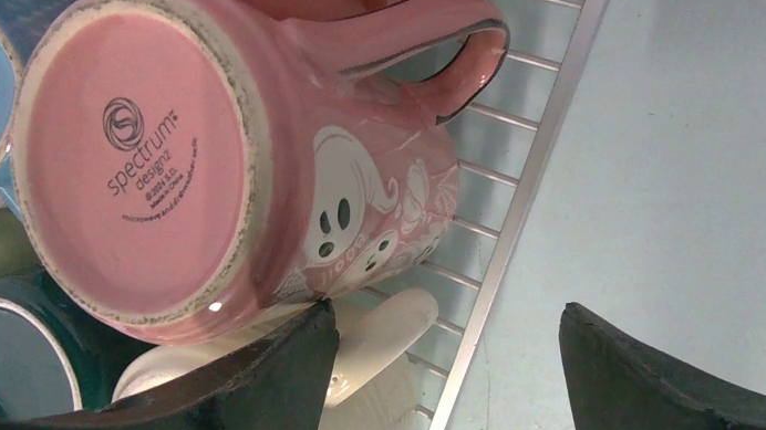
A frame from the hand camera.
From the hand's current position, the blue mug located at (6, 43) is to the left.
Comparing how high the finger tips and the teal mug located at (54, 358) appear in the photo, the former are higher.
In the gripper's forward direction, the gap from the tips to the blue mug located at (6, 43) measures 4.8 cm.
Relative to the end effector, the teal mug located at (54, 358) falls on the left.
